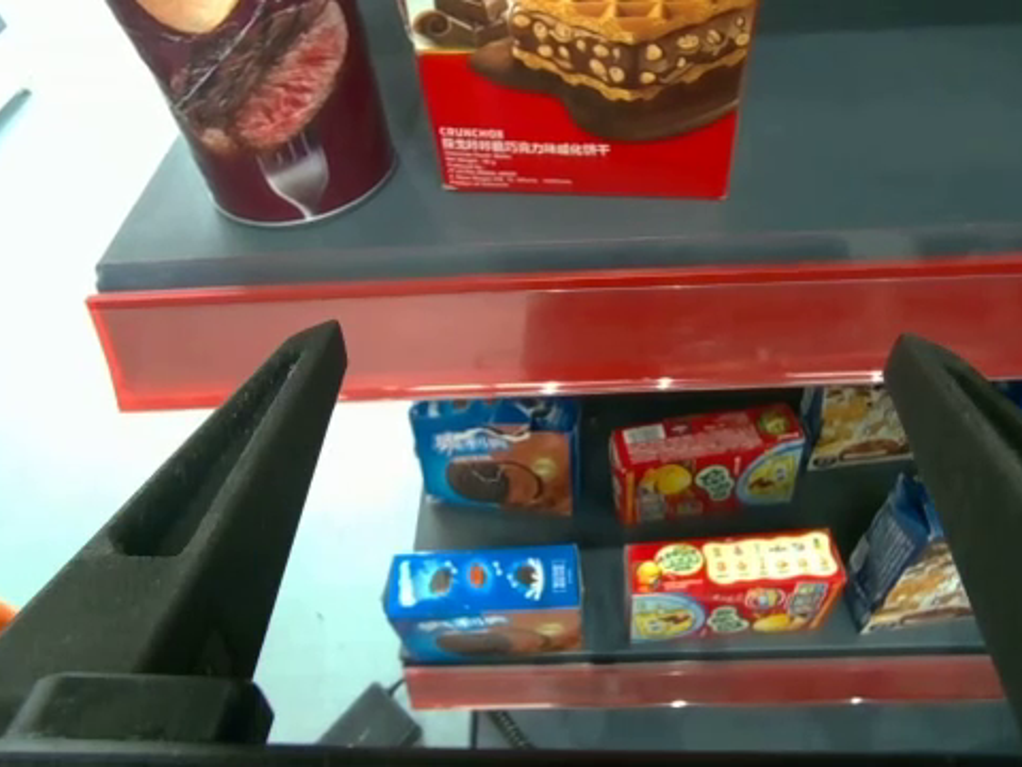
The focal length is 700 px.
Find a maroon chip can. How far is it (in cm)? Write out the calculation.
Location: (258, 62)
Edge pixels: (177, 118), (372, 70)
Apparent size = √((372 − 177)² + (118 − 70)²) = 201 px
Real size ≈ 6.0 cm
Distance = focal length × real size ÷ apparent size = 700 × 6.0 ÷ 201 = 20.9 cm
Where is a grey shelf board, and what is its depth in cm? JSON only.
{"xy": [1008, 126], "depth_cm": 24.8}
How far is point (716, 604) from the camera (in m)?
0.497
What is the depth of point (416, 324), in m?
0.223
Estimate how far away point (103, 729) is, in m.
0.061
